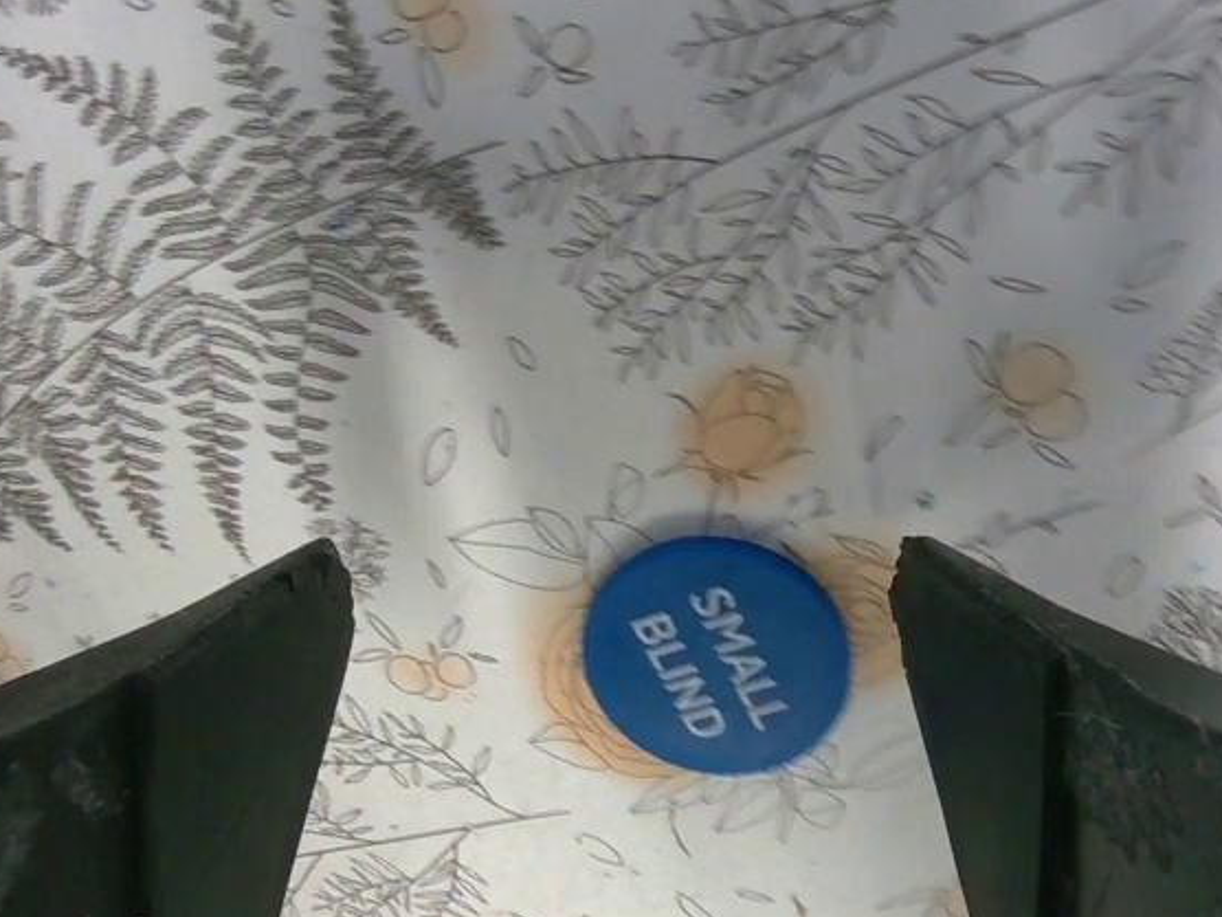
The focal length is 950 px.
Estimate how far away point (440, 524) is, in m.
0.177
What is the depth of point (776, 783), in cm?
18.2
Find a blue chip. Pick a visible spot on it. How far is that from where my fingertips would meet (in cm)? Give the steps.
Where the fingertips would meet: pixel (621, 561), depth ≈ 14.9 cm
Blue chip: pixel (717, 643), depth ≈ 17.0 cm
Forward = object depth − fingertip depth = 17.0 − 14.9 = 2.1 cm
Right of the fingertips ≈ 1.7 cm
Down from the fingertips ≈ 1.7 cm
Straight-line distance = √(forward² + right² + down²) = √(2.1² + 1.7² + 1.7²) = 3.2 cm
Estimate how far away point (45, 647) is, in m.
0.212
